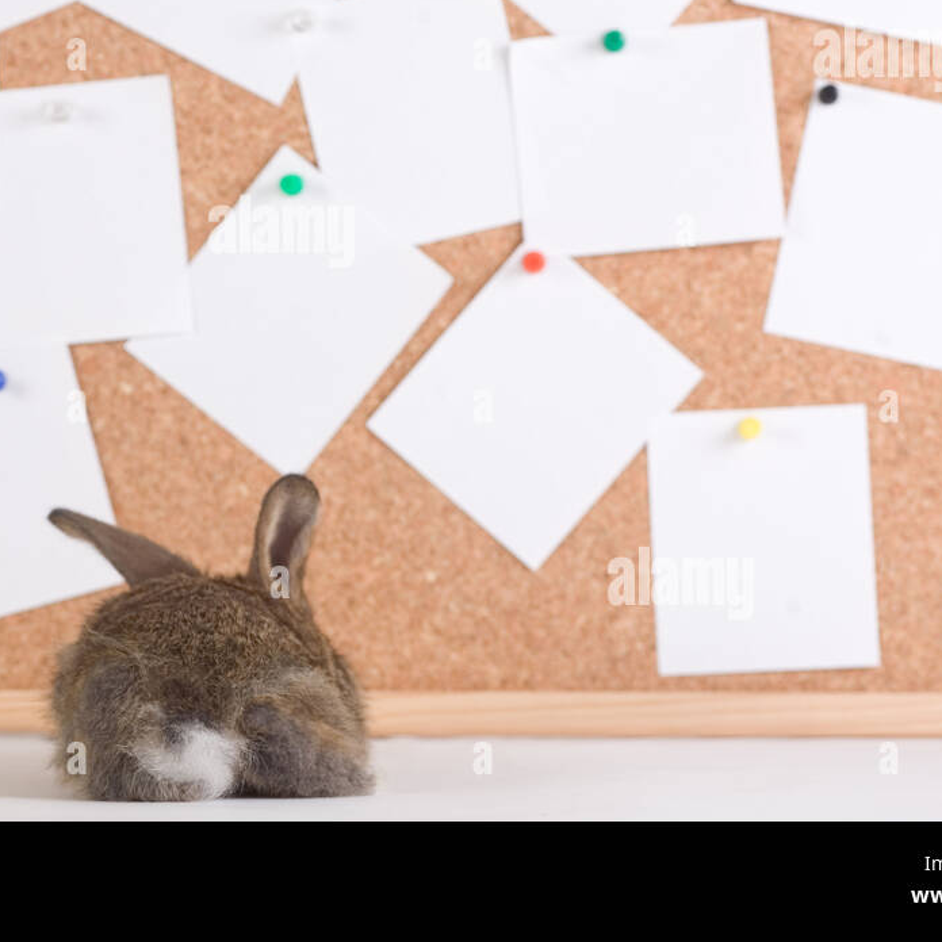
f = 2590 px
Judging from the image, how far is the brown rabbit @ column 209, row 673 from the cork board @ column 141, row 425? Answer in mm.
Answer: 243
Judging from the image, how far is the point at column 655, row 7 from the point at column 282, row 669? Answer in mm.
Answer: 356
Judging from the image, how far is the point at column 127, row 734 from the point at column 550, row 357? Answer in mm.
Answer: 303
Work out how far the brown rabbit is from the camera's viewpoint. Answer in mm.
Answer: 789
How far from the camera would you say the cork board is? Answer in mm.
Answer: 1021
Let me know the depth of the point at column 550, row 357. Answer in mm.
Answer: 1024
